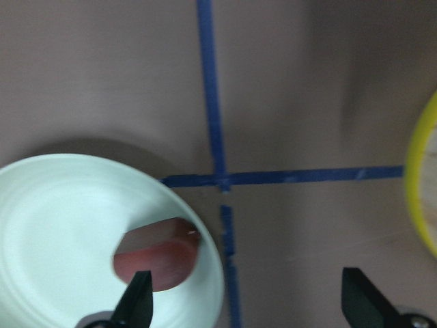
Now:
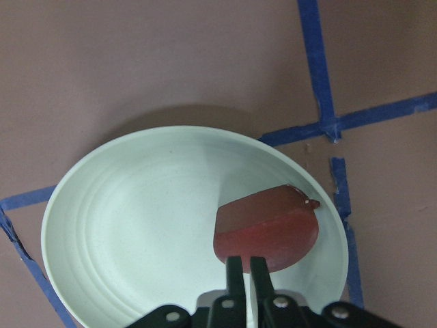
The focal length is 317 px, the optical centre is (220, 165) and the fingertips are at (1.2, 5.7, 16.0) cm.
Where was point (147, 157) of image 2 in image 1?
[67, 175]
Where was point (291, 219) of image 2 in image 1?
[172, 244]
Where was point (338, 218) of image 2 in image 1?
[215, 251]
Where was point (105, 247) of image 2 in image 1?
[17, 248]
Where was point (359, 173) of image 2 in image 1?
[242, 221]
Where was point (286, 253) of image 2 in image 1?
[166, 273]
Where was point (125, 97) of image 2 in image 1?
[58, 123]
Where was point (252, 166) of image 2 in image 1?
[154, 199]
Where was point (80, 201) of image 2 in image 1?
[1, 202]
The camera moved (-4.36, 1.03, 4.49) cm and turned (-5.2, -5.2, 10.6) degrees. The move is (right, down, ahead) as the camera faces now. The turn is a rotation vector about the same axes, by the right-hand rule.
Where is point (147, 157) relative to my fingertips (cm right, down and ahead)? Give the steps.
Same point in image 1: (67, 175)
Lens distortion: small
Without the rotation = (67, 175) rotated by (5.2, 5.2, -10.6) degrees = (103, 171)
Disparity in x = 103 - 147 = -44 px
Pixels from centre = 103 - 220 = -117 px
Depth = (focal length * move right - pixels from centre * move ahead) / disparity = (317 * (-4.36) - (-117) * 4.49) / (-44) = (-1382.12 - (-525.33)) / (-44) = -856.79 / (-44) = 19.5 cm
Right of the camera = (x - centre x) * depth / focal length = (147 - 220) * 19.5 / 317 = -4.5 cm
Down from the camera = (y - centre y) * depth / focal length = (157 - 165) * 19.5 / 317 = -0.5 cm
Offset = (right, down, depth) - fingertips = (-4.5, -0.5, 19.5) - (1.2, 5.7, 16.0) = (-5.7, -6.2, 3.5) cm
Is that point where the fingertips would close? no
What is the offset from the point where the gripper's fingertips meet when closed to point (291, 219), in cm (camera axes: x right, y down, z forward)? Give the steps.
Same point in image 1: (172, 244)
Lens distortion: small
Without the rotation = (172, 244) rotated by (5.2, 5.2, -10.6) degrees = (214, 218)
Disparity in x = 214 - 291 = -77 px
Pixels from centre = 214 - 220 = -6 px
Depth = (focal length * move right - pixels from centre * move ahead) / disparity = (317 * (-4.36) - (-6) * 4.49) / (-77) = (-1382.12 - (-26.94)) / (-77) = -1355.18 / (-77) = 17.6 cm
Right of the camera = (x - centre x) * depth / focal length = (291 - 220) * 17.6 / 317 = 3.9 cm
Down from the camera = (y - centre y) * depth / focal length = (219 - 165) * 17.6 / 317 = 3.0 cm
Offset = (right, down, depth) - fingertips = (3.9, 3.0, 17.6) - (1.2, 5.7, 16.0) = (2.7, -2.7, 1.6) cm
Is that point where the fingertips would close? no
